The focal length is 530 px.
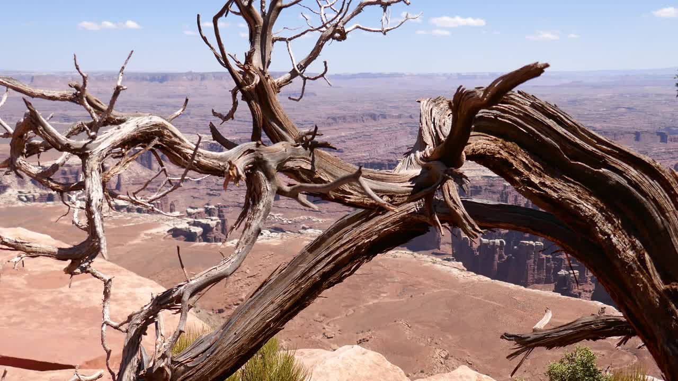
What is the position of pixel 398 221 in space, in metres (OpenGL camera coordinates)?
(0.35, -0.18, -3.07)

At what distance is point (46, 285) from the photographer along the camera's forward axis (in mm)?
12570

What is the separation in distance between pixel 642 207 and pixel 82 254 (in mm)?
3008

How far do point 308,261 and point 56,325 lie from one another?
931cm

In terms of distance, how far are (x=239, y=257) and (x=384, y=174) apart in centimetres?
101

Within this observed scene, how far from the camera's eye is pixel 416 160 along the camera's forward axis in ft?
11.2

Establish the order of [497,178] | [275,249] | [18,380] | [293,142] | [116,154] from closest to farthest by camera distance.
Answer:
[116,154], [293,142], [18,380], [275,249], [497,178]

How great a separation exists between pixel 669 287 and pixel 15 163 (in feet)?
11.3

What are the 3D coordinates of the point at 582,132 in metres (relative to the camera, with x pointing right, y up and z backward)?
(1.42, 0.34, -3.06)

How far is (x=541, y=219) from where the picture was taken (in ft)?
10.4

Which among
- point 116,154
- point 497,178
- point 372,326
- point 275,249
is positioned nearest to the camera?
point 116,154

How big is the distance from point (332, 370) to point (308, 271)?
6.75 metres

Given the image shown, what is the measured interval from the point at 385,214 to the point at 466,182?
51 centimetres

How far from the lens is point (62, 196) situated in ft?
9.25

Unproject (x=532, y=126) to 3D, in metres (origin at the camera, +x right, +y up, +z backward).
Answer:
(1.15, 0.38, -3.14)

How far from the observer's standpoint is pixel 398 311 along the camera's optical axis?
44.7m

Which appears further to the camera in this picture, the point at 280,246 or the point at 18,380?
the point at 280,246

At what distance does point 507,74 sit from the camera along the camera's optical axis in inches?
93.6

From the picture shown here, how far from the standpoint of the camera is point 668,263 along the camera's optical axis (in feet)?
9.68

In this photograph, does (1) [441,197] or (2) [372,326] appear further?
(2) [372,326]

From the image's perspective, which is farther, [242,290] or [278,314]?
[242,290]

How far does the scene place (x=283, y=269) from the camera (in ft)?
9.76

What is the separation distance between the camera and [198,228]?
223ft
